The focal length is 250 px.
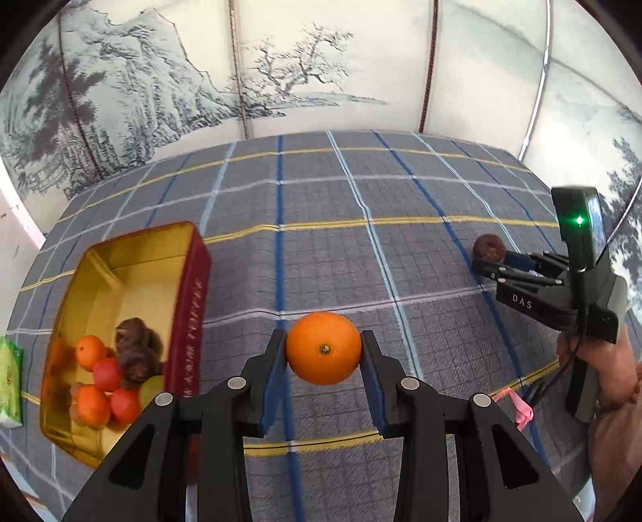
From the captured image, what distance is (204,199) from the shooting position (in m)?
0.325

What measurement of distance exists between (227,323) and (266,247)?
0.306 feet

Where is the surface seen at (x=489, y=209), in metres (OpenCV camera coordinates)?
(0.264, -0.099, 0.314)

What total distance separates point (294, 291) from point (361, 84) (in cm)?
57.6

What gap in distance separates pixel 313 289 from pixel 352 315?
0.044m

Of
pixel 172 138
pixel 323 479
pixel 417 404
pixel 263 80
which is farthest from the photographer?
pixel 172 138

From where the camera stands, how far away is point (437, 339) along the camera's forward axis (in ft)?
0.628

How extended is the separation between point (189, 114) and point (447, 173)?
24.45 inches

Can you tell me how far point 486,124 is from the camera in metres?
0.561

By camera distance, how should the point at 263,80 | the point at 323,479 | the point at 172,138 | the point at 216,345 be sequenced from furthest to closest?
1. the point at 172,138
2. the point at 263,80
3. the point at 216,345
4. the point at 323,479

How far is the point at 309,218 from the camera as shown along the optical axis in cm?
29.0

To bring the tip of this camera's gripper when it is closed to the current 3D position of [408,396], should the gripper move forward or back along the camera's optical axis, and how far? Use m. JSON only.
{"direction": "back", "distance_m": 0.064}

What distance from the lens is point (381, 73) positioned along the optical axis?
465 millimetres

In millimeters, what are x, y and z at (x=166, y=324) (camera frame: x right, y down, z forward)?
(-151, 51, 201)

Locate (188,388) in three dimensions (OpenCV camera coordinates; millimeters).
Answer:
(-98, 86, 148)

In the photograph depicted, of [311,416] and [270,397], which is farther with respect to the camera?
[311,416]

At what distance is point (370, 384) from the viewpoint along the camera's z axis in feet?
0.269

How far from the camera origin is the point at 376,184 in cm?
34.0

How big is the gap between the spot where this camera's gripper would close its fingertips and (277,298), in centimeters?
9.7

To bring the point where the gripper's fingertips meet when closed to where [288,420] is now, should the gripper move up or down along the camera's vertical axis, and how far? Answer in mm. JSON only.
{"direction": "down", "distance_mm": 73}

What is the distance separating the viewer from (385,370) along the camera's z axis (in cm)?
8.2

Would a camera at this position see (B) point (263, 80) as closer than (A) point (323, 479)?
No

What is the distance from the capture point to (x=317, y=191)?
1.068ft

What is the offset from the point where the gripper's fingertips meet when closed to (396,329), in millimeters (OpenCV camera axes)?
(64, 14, 69)

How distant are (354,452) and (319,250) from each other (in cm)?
19.2

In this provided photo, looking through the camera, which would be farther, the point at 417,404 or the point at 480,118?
the point at 480,118

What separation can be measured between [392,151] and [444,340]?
37.1 centimetres
